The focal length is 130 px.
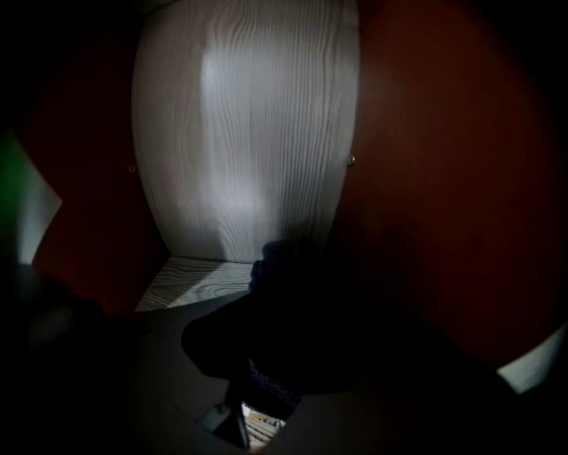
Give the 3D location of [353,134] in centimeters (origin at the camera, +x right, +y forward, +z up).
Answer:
(5.4, 8.4, 7.0)

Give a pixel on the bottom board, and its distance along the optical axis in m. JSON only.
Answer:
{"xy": [191, 280], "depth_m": 0.126}

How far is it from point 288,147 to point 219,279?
0.473 feet

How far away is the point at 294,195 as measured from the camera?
112mm

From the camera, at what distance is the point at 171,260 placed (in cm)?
14.4

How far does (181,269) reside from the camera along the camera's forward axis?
5.35 inches

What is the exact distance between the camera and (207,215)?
12.1 centimetres

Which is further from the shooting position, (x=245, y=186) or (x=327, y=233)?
(x=327, y=233)

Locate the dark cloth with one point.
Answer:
[284, 262]

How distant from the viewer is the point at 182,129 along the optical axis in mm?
79

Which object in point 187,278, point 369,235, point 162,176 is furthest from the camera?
point 187,278

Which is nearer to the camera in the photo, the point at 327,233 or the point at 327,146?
the point at 327,146

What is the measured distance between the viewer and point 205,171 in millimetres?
99

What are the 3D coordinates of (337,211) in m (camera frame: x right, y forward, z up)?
(0.050, 0.118, 0.014)

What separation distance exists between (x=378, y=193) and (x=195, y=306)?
0.17m

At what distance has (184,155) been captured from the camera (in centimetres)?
9.1

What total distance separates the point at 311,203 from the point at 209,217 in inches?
3.92

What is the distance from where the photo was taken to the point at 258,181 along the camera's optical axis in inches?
4.15

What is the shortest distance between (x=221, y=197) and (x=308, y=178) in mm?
77
